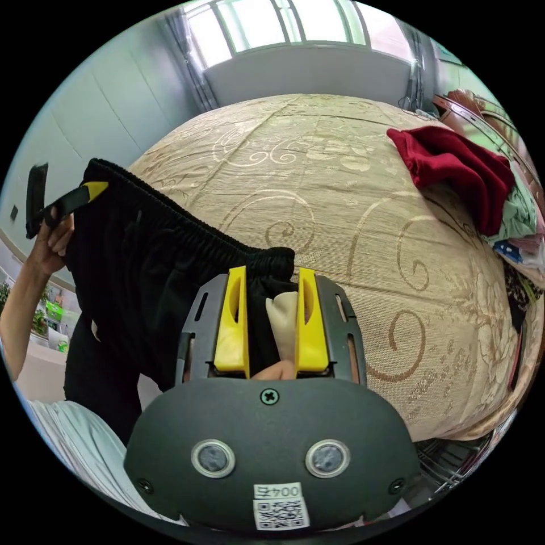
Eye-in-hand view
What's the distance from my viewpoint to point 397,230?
approx. 255 mm
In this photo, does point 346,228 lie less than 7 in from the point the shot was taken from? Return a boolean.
false
